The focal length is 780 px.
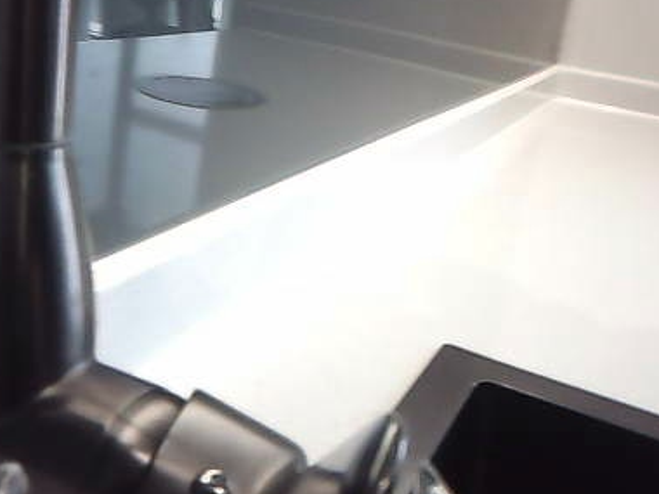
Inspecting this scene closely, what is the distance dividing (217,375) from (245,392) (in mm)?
19

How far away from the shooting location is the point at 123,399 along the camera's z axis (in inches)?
6.97

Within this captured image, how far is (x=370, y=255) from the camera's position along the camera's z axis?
54.6cm

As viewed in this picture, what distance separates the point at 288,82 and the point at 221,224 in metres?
0.117

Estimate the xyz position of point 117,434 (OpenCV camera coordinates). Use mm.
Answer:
(-45, 39, 169)

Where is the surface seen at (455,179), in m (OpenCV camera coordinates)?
(0.124, -0.067, 0.779)

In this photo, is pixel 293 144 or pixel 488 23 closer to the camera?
pixel 293 144

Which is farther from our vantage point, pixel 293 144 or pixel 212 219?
pixel 293 144

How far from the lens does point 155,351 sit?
1.243 ft

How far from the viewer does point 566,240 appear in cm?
64.4

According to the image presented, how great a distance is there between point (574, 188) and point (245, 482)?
71.3cm

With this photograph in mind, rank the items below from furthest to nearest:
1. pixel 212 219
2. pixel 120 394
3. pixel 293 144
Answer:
pixel 293 144, pixel 212 219, pixel 120 394

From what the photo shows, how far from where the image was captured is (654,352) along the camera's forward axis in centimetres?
46.6

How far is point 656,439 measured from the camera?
0.364 m

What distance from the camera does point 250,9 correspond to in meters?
0.418

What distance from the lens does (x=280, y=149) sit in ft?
1.631

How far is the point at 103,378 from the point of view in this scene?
0.184 meters

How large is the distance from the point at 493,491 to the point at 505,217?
331 mm

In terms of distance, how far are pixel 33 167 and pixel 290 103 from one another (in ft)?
1.098

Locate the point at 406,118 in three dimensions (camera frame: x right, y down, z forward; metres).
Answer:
(0.068, -0.113, 0.690)

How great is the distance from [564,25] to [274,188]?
83.4 cm

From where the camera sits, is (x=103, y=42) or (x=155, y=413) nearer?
(x=155, y=413)

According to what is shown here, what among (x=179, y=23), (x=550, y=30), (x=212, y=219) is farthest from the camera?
(x=550, y=30)
